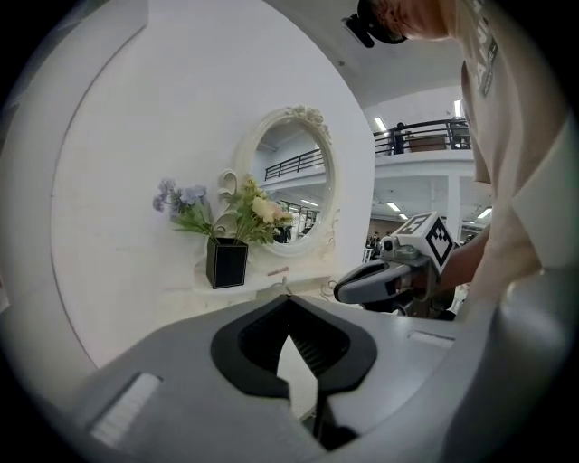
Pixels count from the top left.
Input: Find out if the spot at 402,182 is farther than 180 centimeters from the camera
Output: yes
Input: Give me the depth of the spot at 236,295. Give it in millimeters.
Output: 355 millimeters
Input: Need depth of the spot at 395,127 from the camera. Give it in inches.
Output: 108.7 inches
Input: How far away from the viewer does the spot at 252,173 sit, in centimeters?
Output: 47.3 centimeters
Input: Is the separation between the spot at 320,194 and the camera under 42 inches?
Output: yes
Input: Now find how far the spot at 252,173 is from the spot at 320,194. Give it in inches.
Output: 17.4 inches
